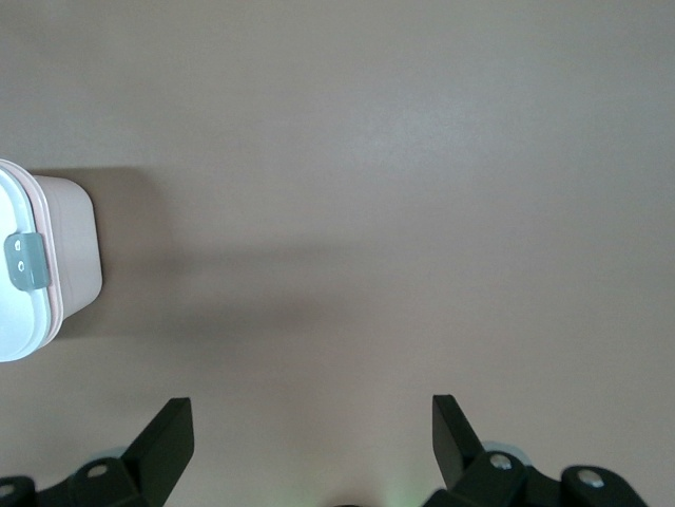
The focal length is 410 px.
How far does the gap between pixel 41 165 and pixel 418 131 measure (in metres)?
0.557

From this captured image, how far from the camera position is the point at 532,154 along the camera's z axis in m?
0.577

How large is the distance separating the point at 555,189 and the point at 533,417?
35.8 centimetres

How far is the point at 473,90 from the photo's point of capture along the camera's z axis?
56.5cm

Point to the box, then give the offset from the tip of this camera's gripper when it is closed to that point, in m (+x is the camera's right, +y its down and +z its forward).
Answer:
(63, 243), offset (-0.339, -0.075, 0.348)

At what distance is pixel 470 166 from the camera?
1.913ft

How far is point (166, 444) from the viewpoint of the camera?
129 mm

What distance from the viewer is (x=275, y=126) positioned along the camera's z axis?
0.582 m

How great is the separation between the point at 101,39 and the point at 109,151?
153 mm

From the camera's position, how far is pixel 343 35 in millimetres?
558

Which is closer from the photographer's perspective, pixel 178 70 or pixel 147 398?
pixel 178 70

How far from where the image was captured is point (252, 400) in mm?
656

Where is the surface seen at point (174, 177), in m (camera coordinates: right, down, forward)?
(-0.244, -0.114, 0.599)

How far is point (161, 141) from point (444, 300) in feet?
1.573

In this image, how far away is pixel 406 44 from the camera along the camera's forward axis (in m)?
0.558

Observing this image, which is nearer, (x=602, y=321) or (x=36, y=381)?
(x=602, y=321)

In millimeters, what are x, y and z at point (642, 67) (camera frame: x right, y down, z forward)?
(413, -257, 552)
